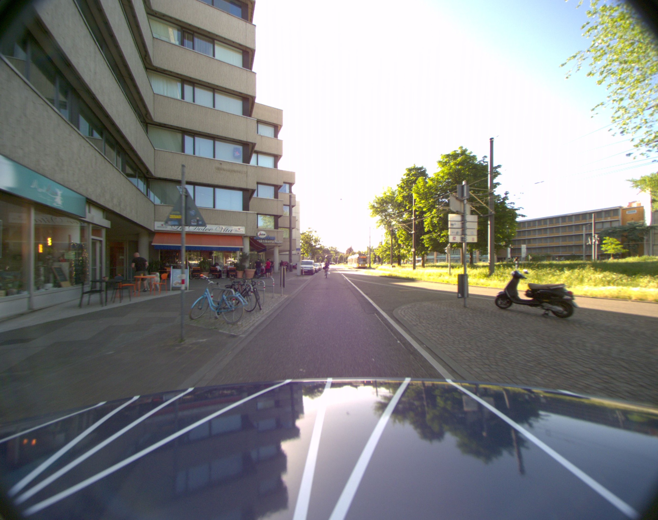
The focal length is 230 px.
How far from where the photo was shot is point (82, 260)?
27.8 ft

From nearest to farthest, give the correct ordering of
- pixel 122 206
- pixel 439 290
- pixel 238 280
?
1. pixel 122 206
2. pixel 439 290
3. pixel 238 280

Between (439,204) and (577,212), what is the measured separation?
79098 mm

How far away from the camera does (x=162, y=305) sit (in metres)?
8.18

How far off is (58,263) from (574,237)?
346 feet

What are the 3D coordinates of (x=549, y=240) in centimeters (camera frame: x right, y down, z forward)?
(7282, -717, 7674)

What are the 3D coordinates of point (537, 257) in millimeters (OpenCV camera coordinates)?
(62362, -1467, 69729)

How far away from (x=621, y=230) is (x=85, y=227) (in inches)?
3755

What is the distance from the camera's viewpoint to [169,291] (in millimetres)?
11278

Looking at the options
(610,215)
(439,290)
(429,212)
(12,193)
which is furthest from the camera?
(610,215)

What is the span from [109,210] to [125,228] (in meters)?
5.14

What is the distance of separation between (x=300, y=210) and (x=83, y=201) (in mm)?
49263

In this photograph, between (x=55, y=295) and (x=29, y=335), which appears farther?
(x=55, y=295)

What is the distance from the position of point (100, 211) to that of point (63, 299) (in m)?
3.92

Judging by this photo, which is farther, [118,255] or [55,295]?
[118,255]

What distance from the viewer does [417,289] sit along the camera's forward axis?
14.0 meters

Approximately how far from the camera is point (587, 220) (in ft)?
225

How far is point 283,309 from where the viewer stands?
8532 millimetres

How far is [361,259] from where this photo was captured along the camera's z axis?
5305 centimetres

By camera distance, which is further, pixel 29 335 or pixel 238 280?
pixel 238 280

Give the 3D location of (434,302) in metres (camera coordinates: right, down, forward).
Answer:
(4.15, 1.60, 9.19)

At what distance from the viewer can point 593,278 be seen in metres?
13.5

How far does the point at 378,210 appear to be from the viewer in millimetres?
43059
